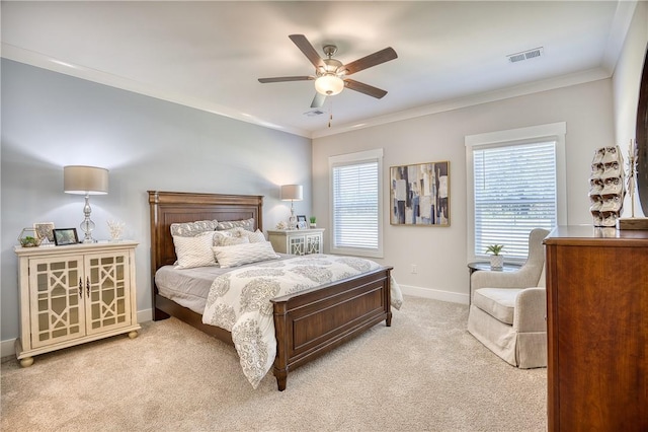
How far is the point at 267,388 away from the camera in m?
2.28

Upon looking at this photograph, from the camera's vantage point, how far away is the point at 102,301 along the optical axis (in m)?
3.08

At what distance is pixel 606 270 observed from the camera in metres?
1.07

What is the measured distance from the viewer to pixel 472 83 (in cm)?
371

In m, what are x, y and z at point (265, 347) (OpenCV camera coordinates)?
(-0.41, 0.91, 2.20)

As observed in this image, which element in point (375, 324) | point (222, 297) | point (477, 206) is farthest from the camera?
point (477, 206)

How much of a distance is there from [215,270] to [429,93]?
11.0 ft

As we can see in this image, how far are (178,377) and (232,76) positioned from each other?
296cm

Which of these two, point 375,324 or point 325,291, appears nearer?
point 325,291

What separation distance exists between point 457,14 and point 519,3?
0.42 metres

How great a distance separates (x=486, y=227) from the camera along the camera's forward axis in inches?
161

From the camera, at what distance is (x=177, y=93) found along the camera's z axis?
3.97m

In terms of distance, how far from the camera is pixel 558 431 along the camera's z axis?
3.71ft

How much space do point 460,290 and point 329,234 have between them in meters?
2.37

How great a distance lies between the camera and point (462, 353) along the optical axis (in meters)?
2.79

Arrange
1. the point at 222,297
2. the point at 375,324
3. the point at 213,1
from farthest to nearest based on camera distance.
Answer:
the point at 375,324
the point at 222,297
the point at 213,1

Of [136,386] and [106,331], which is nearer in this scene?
[136,386]

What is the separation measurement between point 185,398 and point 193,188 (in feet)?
8.93

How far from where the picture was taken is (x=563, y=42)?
9.17 ft

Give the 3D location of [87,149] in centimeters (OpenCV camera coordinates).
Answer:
(-249, -70, 333)

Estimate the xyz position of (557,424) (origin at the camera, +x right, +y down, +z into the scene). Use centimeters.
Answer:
(84, 75, 114)

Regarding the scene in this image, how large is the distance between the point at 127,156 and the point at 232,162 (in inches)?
54.7

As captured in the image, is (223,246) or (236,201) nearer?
(223,246)
